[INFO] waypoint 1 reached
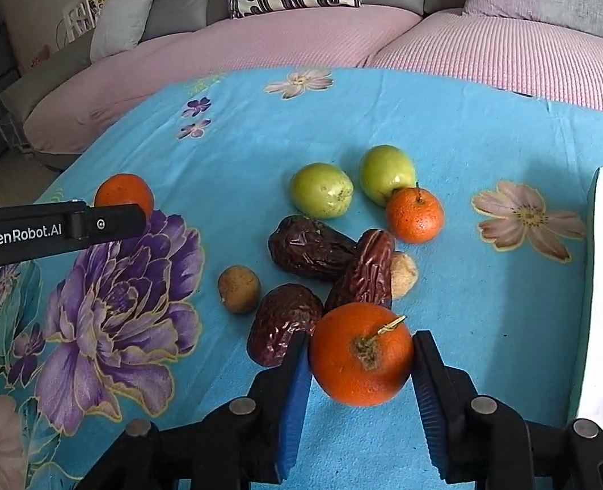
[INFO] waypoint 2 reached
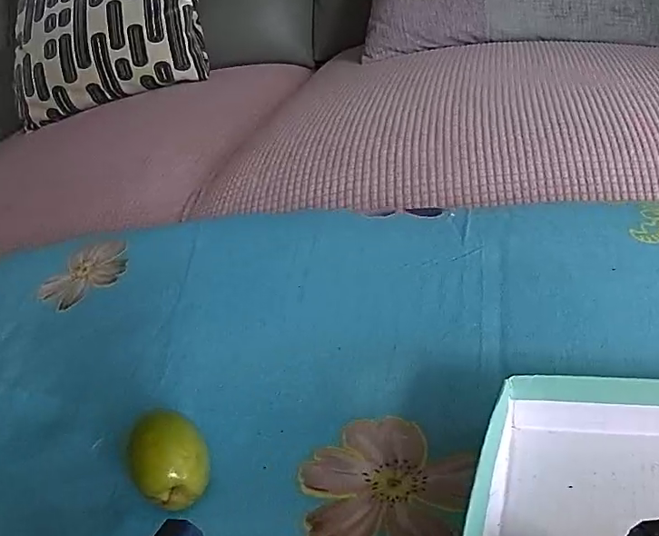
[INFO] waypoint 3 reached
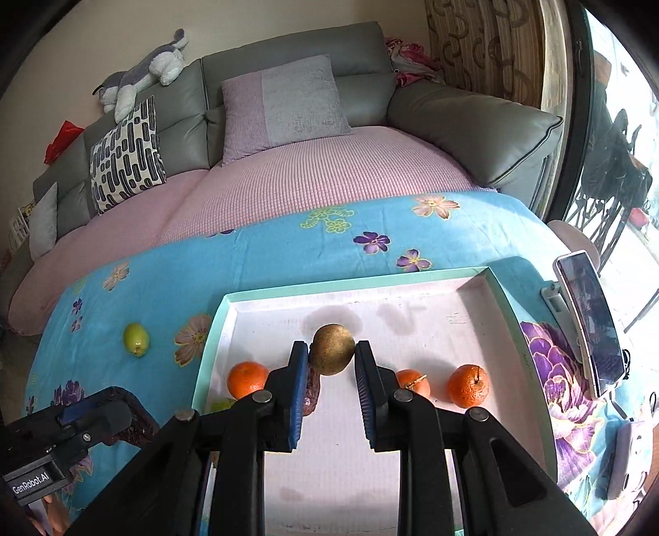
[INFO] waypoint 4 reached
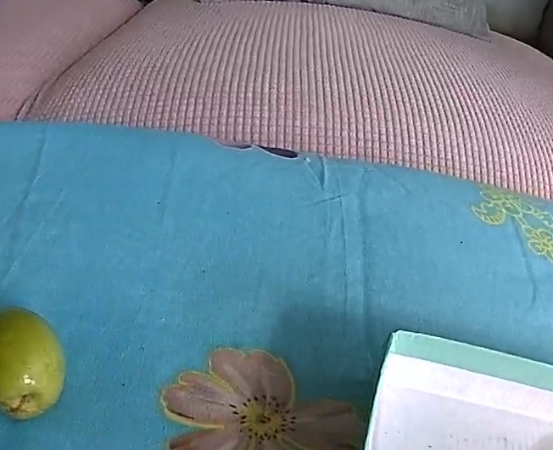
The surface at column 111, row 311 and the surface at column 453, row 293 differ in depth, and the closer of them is the surface at column 111, row 311.
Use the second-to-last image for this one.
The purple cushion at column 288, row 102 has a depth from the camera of 60.4 centimeters.
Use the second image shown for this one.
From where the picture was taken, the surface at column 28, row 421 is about 29.6 centimeters away.
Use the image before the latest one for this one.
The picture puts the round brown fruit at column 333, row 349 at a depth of 11.7 centimeters.
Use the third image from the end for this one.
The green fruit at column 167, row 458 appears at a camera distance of 22.0 centimeters.
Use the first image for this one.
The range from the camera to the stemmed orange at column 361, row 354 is 9.9 centimeters.
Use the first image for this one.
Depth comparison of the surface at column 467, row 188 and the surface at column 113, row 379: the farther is the surface at column 467, row 188.
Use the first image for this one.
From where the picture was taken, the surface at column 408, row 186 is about 21.5 centimeters away.
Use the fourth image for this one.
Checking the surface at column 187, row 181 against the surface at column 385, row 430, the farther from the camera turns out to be the surface at column 187, row 181.
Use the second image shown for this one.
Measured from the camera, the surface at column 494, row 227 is 33.7 centimeters away.
